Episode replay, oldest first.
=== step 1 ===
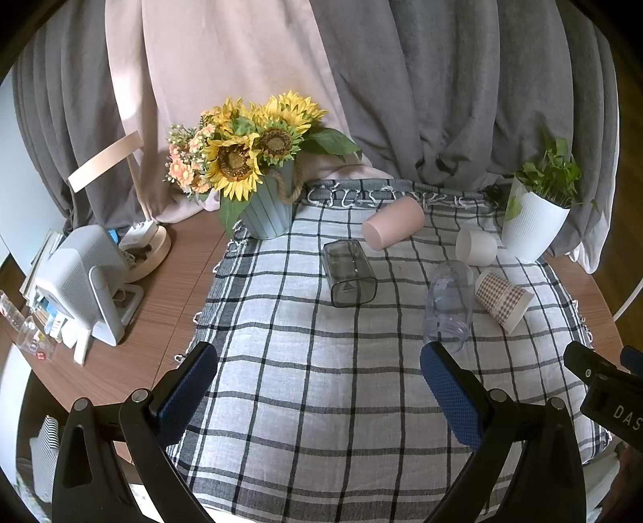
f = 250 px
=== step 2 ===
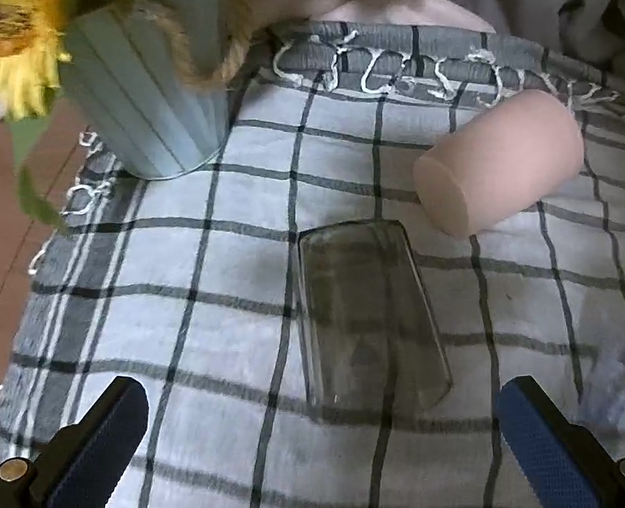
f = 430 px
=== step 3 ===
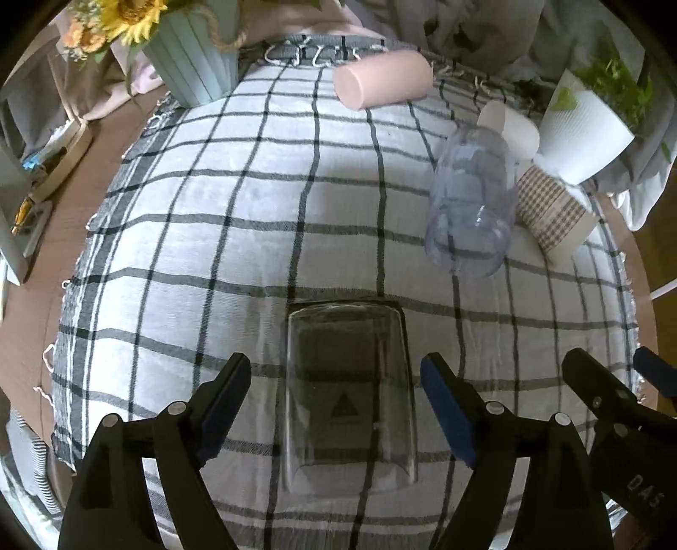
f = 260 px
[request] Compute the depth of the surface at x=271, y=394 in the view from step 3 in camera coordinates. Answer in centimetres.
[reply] 15.1
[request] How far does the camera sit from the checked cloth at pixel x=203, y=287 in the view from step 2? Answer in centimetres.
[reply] 26.2
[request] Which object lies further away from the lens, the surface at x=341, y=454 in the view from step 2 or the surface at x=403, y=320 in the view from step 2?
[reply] surface at x=403, y=320 in the view from step 2
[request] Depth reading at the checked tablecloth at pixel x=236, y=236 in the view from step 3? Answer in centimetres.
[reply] 18.7
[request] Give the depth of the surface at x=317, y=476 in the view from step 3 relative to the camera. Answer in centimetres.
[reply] 13.3
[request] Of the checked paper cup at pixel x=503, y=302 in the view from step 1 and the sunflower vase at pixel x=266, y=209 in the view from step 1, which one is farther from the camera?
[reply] sunflower vase
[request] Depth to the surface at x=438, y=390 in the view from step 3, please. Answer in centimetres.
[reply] 8.9
